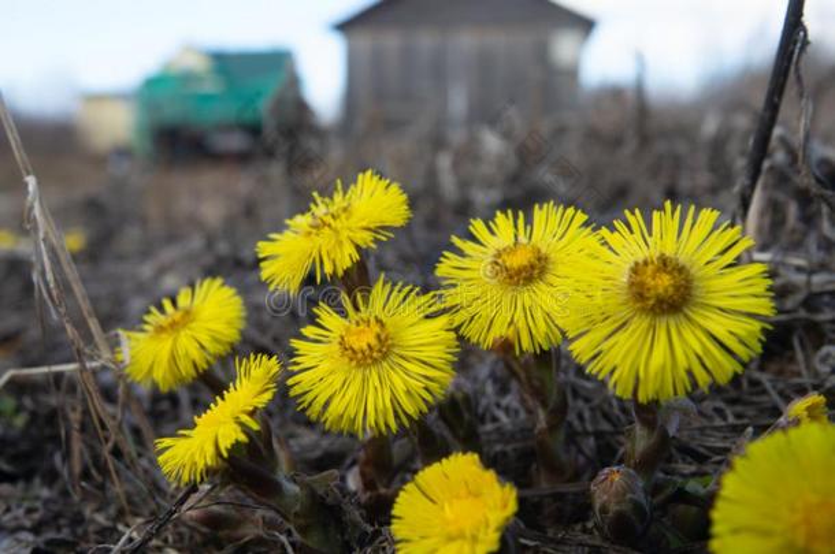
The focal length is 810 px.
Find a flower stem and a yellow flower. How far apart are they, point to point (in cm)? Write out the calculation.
Flower stem: pixel (646, 441), depth ≈ 13.2 cm
Yellow flower: pixel (667, 304), depth ≈ 12.4 cm
Difference across the image ≈ 2.3 cm
Depth difference = 13.2 - 12.4 = 0.8 cm
Distance = sqrt(difference across the image^2 + depth difference^2) = sqrt(2.3^2 + 0.8^2) = 2.4 cm
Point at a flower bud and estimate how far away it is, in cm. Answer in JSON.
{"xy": [620, 504], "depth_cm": 12.3}
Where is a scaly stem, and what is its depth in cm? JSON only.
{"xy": [544, 411], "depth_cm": 14.8}
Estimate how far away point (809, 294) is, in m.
0.189
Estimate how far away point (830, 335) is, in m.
0.180
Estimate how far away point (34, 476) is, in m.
0.205
